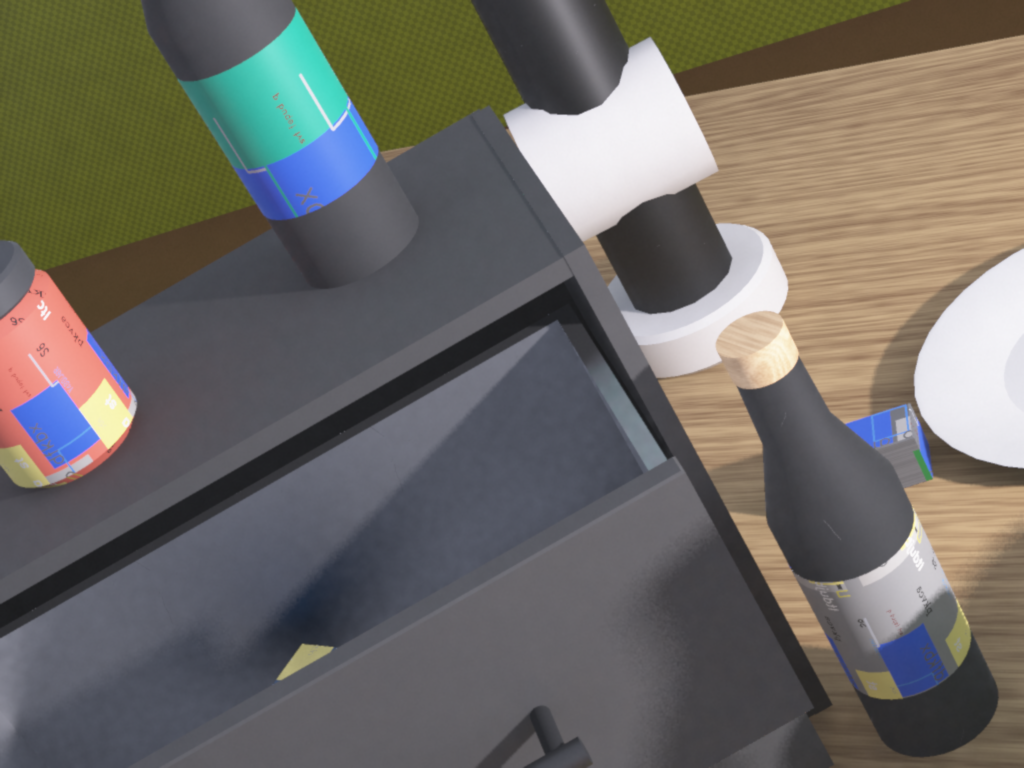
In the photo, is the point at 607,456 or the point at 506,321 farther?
the point at 506,321

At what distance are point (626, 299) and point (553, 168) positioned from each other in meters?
0.138

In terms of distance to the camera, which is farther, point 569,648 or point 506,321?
point 506,321

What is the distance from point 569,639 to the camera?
72.3 cm

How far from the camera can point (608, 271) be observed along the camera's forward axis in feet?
4.622

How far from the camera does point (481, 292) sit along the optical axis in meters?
0.846

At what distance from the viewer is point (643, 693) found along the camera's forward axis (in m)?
0.742

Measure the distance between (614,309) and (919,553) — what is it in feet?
0.563

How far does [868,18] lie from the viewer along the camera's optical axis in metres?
3.532

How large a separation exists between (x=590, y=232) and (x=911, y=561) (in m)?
0.410

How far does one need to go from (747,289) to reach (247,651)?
461 millimetres

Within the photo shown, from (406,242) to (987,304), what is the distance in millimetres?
399

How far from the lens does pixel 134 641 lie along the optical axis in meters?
0.895

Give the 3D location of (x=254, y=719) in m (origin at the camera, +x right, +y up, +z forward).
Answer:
(-0.090, -0.118, 0.707)

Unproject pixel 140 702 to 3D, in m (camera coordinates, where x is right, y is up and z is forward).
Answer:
(-0.168, -0.144, 0.910)

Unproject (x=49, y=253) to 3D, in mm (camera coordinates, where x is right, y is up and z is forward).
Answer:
(-1001, 282, 4361)

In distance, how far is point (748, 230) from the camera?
4.246ft

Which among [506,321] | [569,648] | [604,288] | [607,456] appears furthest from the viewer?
[506,321]

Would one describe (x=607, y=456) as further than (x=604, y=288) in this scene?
Yes

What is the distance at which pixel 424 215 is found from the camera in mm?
929

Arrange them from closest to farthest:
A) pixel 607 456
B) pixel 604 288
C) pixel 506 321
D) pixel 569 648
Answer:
1. pixel 569 648
2. pixel 604 288
3. pixel 607 456
4. pixel 506 321

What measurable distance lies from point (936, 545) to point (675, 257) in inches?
11.23

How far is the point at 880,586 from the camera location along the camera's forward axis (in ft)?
2.847
